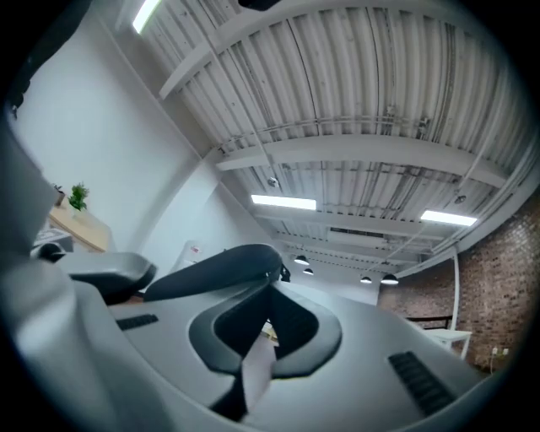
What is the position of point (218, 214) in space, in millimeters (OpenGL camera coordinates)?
(-1197, -27, -2897)

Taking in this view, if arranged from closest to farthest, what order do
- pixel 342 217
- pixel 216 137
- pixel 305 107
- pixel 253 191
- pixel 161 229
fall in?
1. pixel 305 107
2. pixel 161 229
3. pixel 216 137
4. pixel 342 217
5. pixel 253 191

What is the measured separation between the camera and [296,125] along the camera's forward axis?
1.50 meters

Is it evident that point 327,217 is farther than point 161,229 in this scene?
Yes

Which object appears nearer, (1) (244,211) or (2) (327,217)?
(2) (327,217)

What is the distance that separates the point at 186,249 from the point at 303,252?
476.9 cm

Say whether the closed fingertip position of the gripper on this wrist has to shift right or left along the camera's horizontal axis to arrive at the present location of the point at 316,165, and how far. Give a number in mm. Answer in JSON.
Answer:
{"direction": "right", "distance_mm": 796}

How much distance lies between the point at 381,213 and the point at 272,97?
3004mm

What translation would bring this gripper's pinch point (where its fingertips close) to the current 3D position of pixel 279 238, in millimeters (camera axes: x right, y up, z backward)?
(433, -972, -5069)

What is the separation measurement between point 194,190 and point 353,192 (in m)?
2.91

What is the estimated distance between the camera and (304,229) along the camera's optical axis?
4222mm

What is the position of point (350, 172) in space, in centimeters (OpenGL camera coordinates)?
(132.1, 66.9, -181.0)

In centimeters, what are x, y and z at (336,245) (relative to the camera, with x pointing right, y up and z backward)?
(243.1, -117.8, -423.6)

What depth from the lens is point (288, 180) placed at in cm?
252.2

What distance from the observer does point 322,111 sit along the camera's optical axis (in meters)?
1.24

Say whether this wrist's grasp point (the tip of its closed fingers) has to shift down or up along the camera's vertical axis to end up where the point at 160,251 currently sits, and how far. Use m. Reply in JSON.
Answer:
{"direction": "down", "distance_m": 0.557}

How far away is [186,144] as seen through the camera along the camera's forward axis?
198.1cm

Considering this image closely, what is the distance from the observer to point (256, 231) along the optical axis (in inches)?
164.06

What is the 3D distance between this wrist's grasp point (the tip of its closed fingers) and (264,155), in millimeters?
1792

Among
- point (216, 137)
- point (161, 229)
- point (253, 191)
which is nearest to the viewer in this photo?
point (161, 229)

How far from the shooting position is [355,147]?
119.2 centimetres

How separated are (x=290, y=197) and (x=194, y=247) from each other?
6.551 ft

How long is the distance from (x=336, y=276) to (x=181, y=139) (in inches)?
277.41

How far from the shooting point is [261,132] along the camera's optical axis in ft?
5.80

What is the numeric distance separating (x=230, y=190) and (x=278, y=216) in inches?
56.98

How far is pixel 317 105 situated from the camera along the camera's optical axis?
3.911 ft

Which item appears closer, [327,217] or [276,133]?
[276,133]
